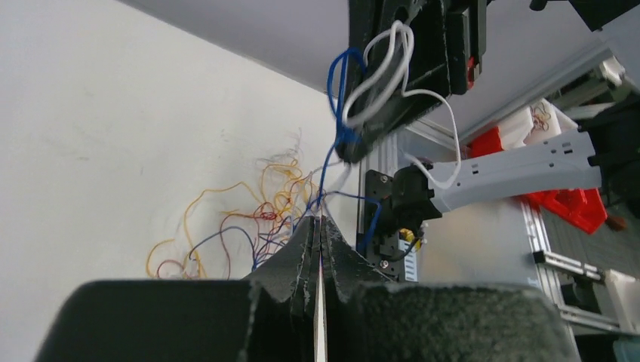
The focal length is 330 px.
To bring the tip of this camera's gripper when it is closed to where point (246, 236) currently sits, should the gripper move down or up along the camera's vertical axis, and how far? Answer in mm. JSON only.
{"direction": "down", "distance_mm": 57}

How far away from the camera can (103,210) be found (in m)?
0.401

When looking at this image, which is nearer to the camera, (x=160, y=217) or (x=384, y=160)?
(x=160, y=217)

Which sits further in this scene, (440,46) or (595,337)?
(595,337)

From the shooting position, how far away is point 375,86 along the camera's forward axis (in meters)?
0.179

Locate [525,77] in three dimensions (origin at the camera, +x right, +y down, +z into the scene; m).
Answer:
(0.418, -0.222, 0.674)

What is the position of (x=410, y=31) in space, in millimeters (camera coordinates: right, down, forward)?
(45, -81, 172)

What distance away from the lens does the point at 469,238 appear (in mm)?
708

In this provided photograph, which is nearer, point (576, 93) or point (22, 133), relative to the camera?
point (22, 133)

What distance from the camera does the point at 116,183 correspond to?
1.379ft

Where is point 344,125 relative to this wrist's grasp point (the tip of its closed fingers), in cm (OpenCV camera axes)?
(1.2, -5.1, 3.1)

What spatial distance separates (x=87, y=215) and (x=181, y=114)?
19.5 cm

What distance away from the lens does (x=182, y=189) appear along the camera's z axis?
0.458 m

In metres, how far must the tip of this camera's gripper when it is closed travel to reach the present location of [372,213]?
0.457

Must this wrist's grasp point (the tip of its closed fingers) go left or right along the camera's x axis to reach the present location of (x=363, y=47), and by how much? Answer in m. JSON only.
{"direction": "right", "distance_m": 0.023}

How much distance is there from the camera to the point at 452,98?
738mm

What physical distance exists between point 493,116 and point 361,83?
704mm

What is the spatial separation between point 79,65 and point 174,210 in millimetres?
252

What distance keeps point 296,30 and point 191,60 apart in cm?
20.2

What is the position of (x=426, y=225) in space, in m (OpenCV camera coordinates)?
(0.203, 0.081, 0.650)

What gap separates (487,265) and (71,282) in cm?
71.9

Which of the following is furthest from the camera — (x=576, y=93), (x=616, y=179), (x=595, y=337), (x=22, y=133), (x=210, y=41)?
(x=576, y=93)

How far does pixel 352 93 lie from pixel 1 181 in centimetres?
42.3

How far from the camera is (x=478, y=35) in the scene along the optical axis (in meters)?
0.188

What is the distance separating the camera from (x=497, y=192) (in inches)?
17.43

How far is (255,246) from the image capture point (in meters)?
0.474

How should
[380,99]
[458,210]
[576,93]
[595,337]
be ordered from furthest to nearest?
[576,93] > [595,337] > [458,210] > [380,99]
